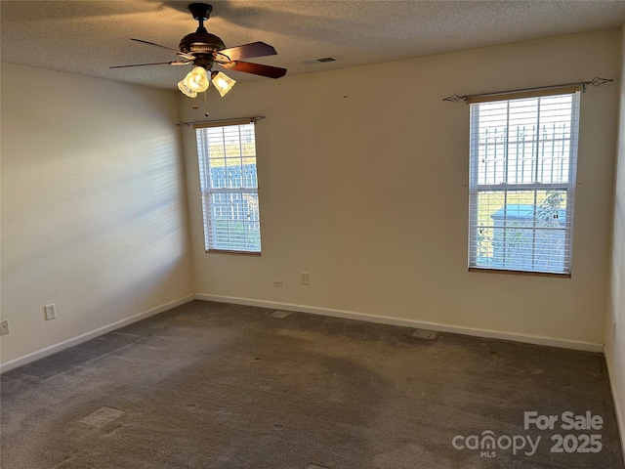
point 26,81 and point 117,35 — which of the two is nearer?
point 117,35

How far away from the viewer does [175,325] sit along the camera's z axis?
440cm

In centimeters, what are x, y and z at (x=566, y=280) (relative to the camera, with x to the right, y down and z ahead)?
(200, 36, 346)

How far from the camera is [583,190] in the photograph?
331cm

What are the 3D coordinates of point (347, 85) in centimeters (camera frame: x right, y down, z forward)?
(32, -139, 409)

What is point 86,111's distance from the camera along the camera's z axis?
13.2 ft

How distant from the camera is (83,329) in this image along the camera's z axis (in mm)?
4090

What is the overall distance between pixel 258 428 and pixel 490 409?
4.62ft

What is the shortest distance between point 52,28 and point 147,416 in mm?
2472

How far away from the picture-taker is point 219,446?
7.94ft

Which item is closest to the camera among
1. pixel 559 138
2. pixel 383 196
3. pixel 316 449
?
pixel 316 449

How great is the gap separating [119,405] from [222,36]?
102 inches

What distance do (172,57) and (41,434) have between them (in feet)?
9.01

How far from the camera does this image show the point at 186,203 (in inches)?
203

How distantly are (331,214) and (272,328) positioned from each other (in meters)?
1.25

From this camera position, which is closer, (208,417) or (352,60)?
(208,417)

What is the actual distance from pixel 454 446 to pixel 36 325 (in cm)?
339

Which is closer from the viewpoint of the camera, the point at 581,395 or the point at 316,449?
the point at 316,449

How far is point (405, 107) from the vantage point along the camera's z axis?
387cm

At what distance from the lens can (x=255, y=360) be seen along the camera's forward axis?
3514 millimetres

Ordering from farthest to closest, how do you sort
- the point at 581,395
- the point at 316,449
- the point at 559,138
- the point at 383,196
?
the point at 383,196 → the point at 559,138 → the point at 581,395 → the point at 316,449

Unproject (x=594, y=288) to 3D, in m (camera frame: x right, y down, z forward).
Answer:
(2.17, 0.42, 3.38)

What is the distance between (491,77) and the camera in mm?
3529
